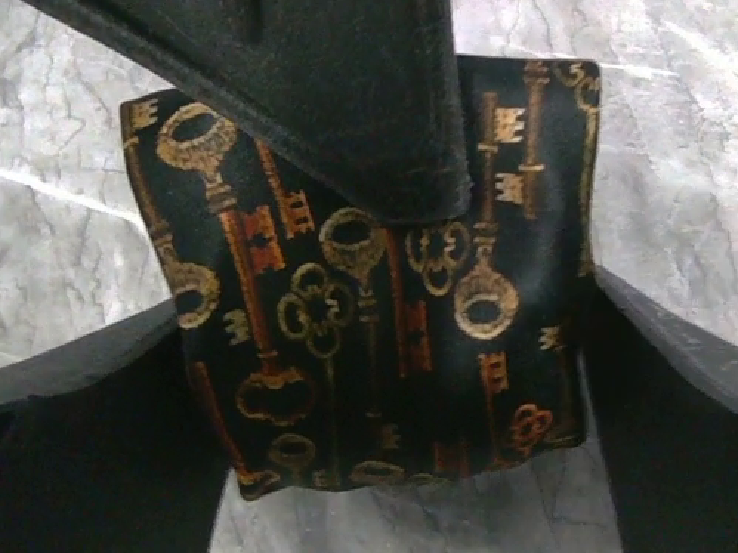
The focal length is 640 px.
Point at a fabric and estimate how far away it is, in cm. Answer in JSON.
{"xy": [382, 337], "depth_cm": 9.1}
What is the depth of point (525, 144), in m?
0.091
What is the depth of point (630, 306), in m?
0.112
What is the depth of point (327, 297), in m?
0.090
